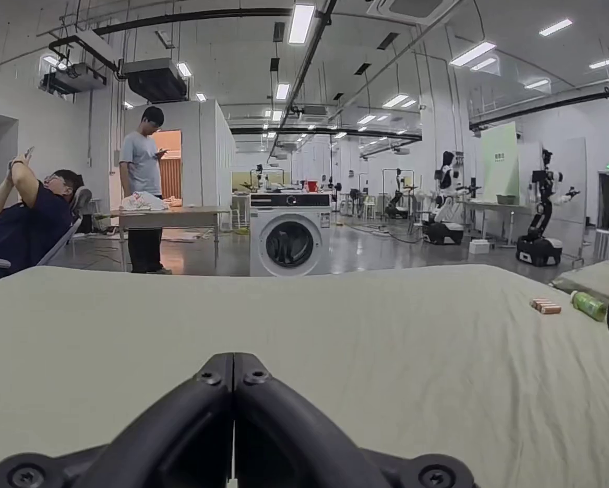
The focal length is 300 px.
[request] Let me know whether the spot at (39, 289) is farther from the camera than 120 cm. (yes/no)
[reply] No
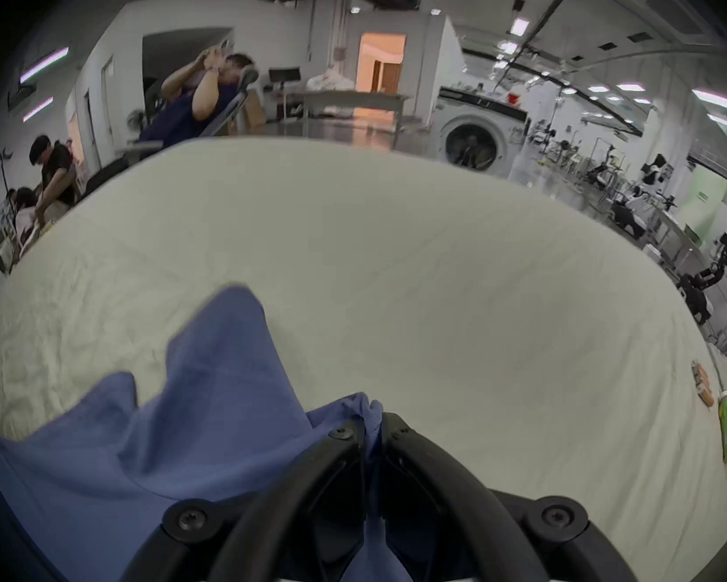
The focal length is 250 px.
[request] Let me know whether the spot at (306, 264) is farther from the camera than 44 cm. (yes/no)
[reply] No
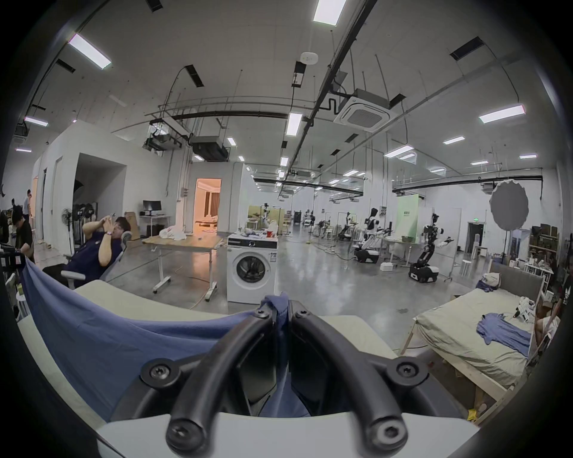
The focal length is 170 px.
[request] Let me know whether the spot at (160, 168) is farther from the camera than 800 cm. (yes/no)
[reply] No
